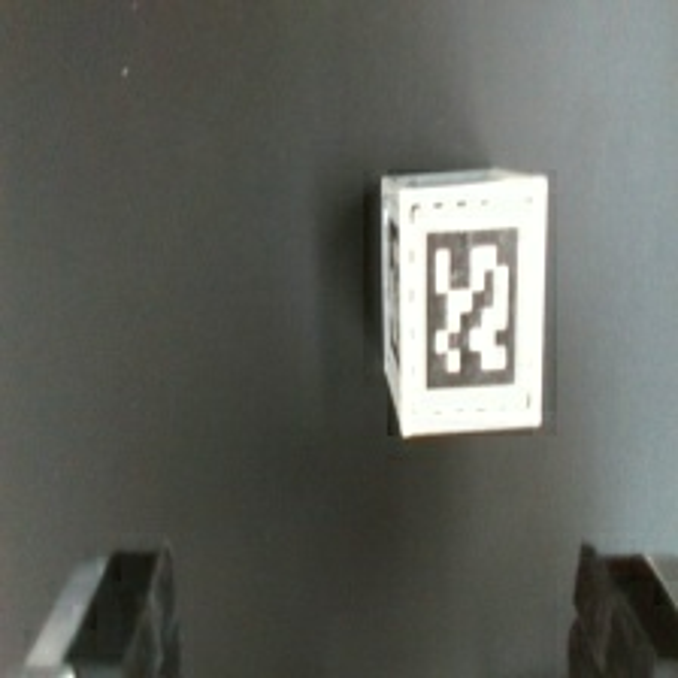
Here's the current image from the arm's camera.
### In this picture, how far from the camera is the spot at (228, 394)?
Close to 0.134 m.

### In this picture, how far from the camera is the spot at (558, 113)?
Close to 0.128 m.

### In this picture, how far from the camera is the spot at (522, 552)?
Close to 0.143 m.

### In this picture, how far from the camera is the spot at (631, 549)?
Close to 0.145 m.

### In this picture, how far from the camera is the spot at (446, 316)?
Close to 0.103 m.

